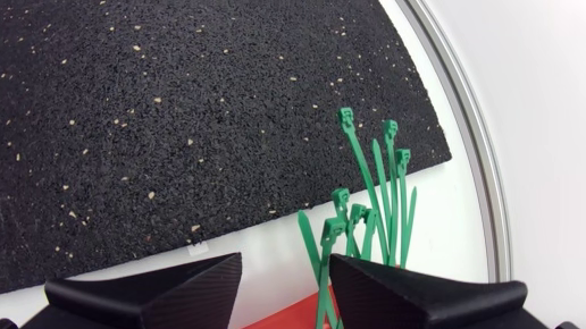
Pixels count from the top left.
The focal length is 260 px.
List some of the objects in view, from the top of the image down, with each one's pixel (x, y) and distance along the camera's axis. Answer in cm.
green zip tie: [390, 127]; 13.9 cm
green zip tie: [402, 155]; 13.2 cm
green zip tie: [373, 222]; 13.5 cm

